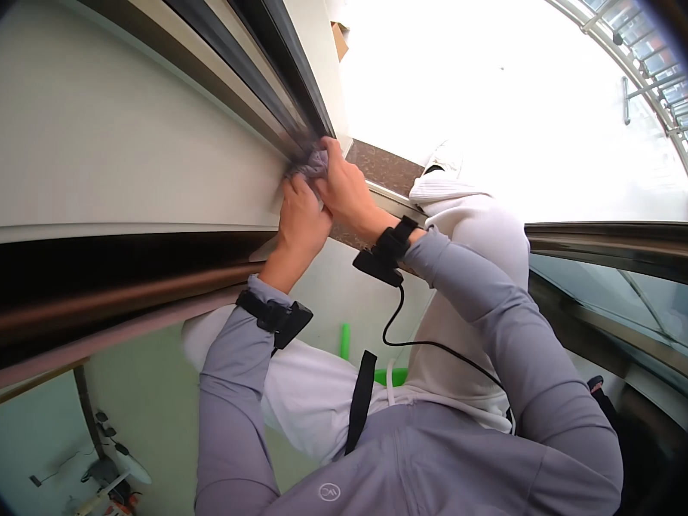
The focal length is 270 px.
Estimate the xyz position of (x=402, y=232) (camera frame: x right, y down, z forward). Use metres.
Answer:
(0.068, -0.029, 0.303)

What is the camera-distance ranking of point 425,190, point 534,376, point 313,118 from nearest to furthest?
point 534,376, point 313,118, point 425,190

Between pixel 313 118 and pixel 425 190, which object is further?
pixel 425 190

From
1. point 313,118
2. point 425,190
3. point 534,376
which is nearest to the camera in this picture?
point 534,376

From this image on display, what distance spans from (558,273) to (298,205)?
0.841m

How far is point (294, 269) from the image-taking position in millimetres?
321

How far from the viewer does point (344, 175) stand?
0.321 m

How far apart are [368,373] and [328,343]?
12.93 inches

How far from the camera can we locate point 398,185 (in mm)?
718

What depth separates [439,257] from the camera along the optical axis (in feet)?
0.930

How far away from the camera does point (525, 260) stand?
30.2cm

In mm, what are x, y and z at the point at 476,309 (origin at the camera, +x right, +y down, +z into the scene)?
(150, 58, 268)

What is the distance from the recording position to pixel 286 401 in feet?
1.111

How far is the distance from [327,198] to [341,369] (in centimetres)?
29.1

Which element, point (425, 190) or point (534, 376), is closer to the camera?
point (534, 376)

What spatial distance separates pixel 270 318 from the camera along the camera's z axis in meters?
0.306

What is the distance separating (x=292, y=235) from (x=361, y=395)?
0.286 m

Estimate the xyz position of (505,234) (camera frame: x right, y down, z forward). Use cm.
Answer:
(20.9, -2.9, 29.4)

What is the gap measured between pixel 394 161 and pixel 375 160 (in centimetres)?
5.6

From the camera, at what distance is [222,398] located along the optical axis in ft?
0.815

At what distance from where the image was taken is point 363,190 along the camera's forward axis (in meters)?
0.329

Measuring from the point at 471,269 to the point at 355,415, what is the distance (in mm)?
287
